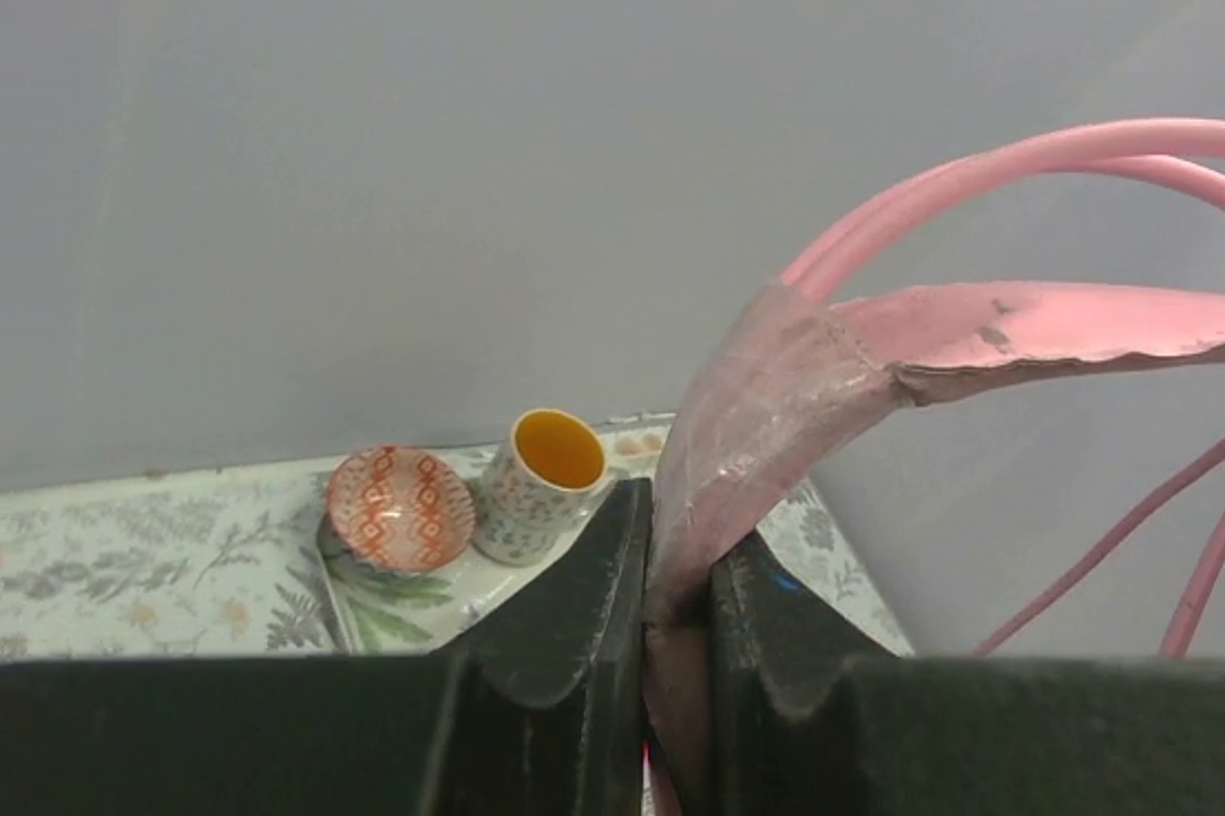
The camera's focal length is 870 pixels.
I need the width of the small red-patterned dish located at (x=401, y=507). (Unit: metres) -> ~0.116 metres
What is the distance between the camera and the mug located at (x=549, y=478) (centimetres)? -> ~77.0 centimetres
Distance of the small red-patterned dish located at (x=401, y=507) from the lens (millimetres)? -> ~735 millimetres
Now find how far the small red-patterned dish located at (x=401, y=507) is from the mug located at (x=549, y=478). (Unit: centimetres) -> ~12.7 centimetres
